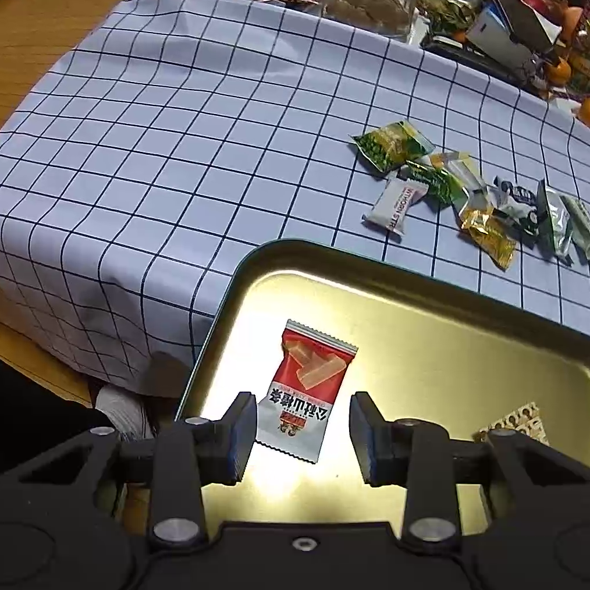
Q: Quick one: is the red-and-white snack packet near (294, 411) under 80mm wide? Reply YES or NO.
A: YES
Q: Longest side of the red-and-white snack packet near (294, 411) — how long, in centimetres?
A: My estimate is 7.6cm.
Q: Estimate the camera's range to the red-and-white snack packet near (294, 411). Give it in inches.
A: Looks like 9.8in.
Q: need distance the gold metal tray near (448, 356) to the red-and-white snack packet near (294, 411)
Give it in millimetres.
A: 113mm or so.
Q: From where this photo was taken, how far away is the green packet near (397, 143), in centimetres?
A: About 36.0cm from the camera.
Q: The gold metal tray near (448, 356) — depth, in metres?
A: Maybe 0.284m.
